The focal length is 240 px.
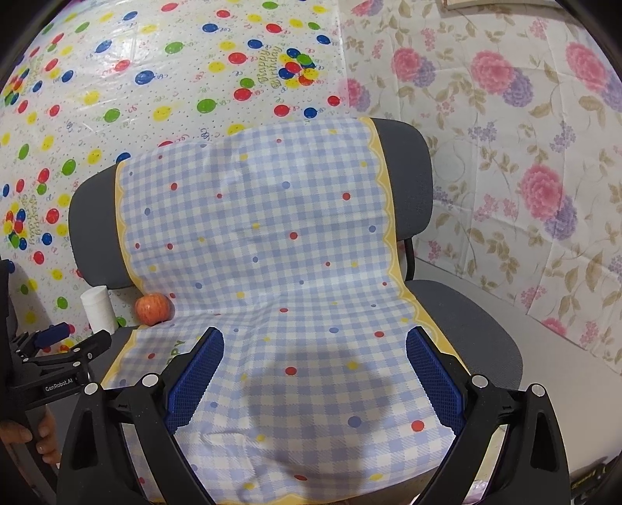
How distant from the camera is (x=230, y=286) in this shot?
1.530 ft

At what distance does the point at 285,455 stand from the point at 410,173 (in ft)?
1.710

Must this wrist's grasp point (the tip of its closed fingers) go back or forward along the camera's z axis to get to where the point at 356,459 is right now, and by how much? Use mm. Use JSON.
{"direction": "forward", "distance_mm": 55}

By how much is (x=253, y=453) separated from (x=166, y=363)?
0.719 ft

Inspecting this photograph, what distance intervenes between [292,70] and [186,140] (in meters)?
0.379

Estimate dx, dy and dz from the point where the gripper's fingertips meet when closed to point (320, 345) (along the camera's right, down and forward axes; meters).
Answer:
(0.008, 0.083, 0.214)

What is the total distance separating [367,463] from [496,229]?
0.516m

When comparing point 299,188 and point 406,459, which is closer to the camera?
point 406,459

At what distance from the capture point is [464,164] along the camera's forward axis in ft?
1.455

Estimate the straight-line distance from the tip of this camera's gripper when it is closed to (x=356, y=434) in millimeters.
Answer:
172

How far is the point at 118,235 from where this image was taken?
378 millimetres

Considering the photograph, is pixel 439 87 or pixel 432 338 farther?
pixel 439 87

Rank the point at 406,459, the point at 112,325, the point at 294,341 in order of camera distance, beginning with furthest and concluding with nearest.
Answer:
the point at 112,325 → the point at 294,341 → the point at 406,459

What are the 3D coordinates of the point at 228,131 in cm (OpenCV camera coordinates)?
(-23.1, -36.0, 54.8)

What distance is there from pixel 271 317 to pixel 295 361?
0.112 meters

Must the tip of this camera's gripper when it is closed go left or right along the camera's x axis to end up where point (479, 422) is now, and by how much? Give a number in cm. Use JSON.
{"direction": "right", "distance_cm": 4.7}

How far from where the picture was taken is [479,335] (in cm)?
30.1

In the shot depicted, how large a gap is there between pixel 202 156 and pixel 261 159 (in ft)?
0.378

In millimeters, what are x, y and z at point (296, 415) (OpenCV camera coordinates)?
(-20, 170, 232)

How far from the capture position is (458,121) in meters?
0.408

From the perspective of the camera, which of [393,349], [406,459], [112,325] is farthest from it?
[112,325]

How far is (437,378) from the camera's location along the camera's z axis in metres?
0.075

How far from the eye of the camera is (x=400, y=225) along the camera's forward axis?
0.475 m

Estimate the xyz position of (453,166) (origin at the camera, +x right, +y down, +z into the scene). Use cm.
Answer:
(33.8, -23.8, 47.1)

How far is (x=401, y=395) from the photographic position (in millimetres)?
246

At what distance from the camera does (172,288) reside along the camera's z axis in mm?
449

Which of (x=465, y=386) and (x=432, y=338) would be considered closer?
(x=465, y=386)
